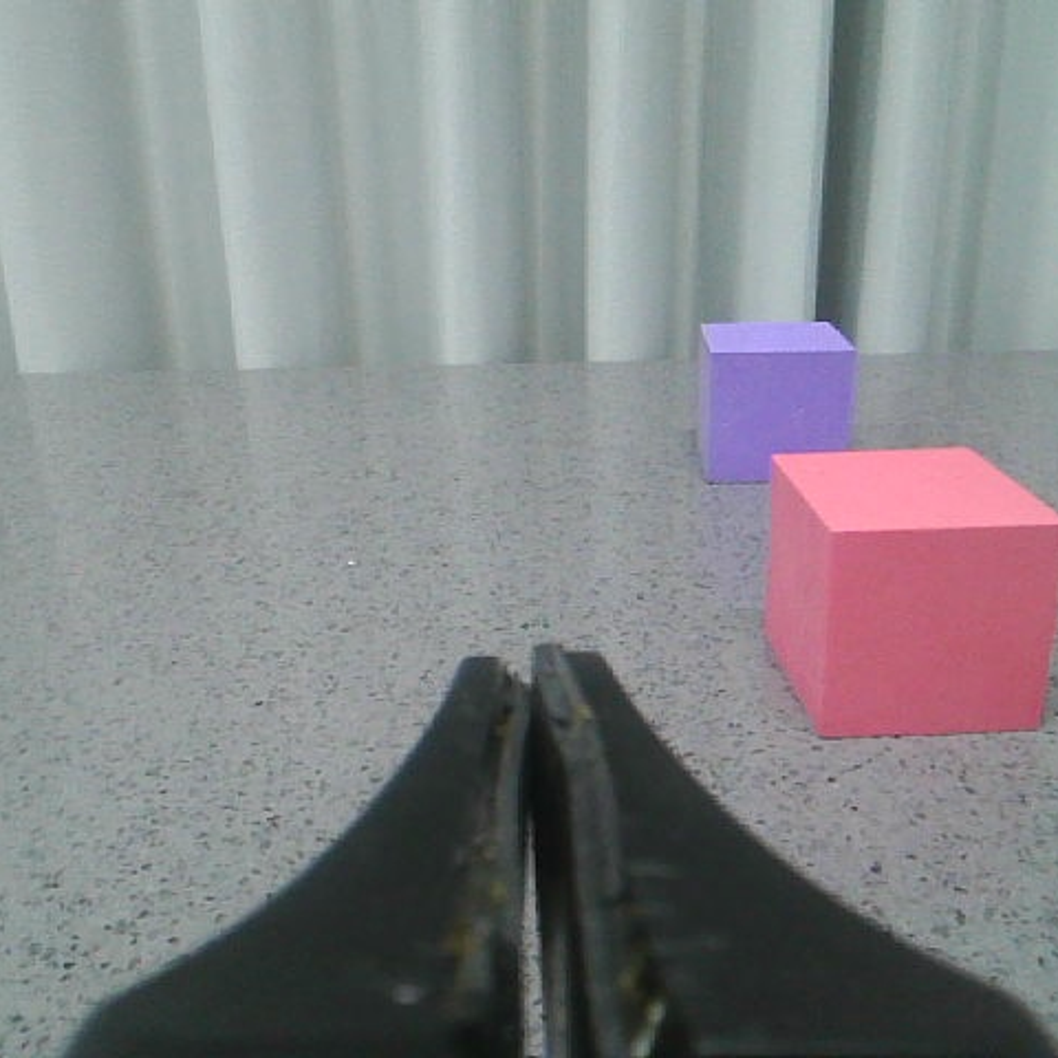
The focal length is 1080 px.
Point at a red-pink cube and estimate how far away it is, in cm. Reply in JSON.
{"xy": [913, 560], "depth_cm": 27.3}
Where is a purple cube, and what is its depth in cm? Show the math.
Position in the image: (776, 380)
Opposite edges: (699, 402), (851, 402)
Size in pixels = 851 - 699 = 152 px
Real size: about 6.4 cm
Distance = focal length * real size / size in pixels = 1080 * 6.4 / 152 = 45.5 cm
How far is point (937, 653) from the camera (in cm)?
28.2
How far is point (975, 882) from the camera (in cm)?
23.7
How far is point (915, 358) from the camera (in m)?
0.679
